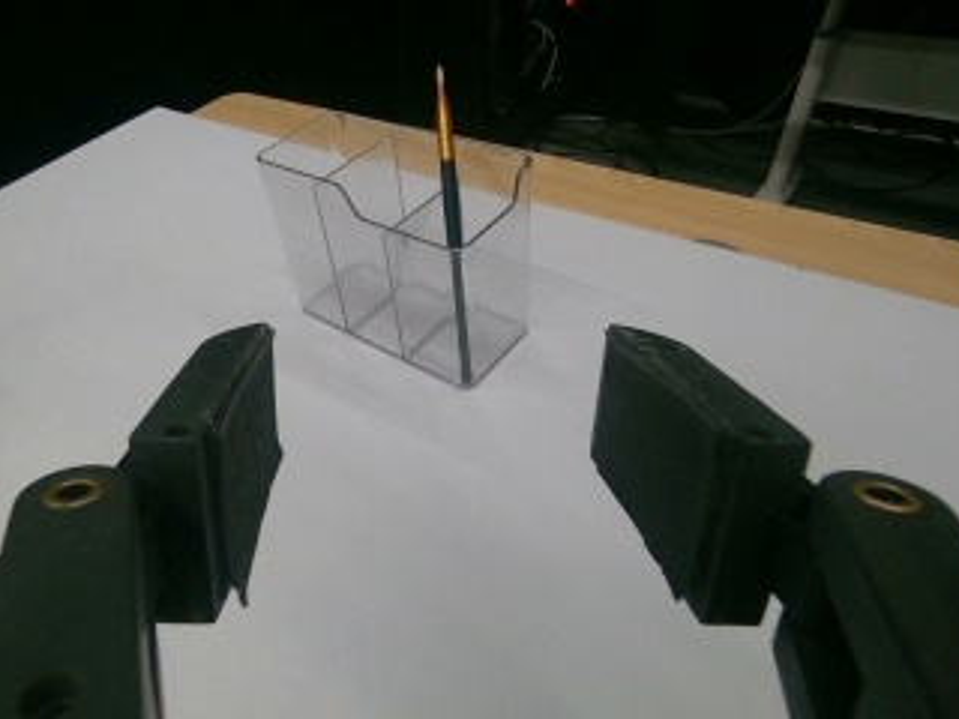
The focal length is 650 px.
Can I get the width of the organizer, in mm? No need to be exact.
around 132 mm

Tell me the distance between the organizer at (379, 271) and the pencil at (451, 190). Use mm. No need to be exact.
around 52 mm

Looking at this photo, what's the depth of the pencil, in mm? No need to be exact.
around 312 mm

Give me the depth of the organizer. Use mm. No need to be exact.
around 316 mm

